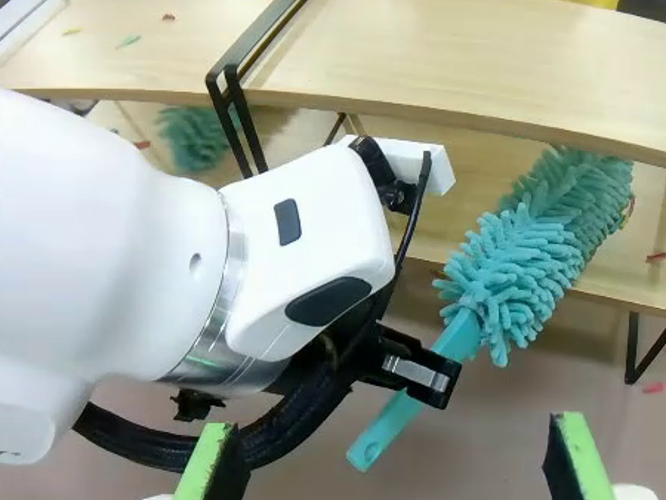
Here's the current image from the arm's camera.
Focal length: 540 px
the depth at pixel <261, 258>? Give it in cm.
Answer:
19.9
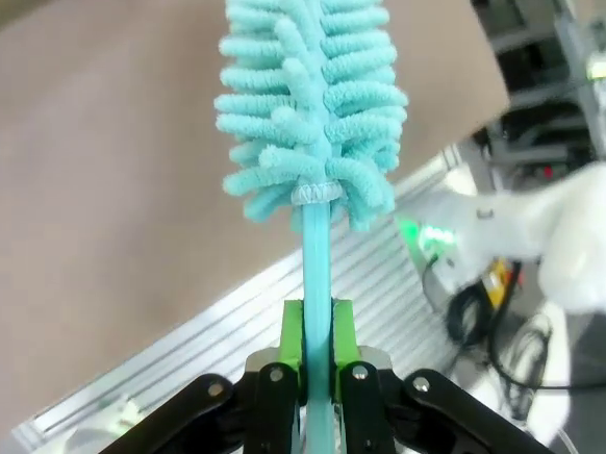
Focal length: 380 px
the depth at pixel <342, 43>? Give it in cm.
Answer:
11.7
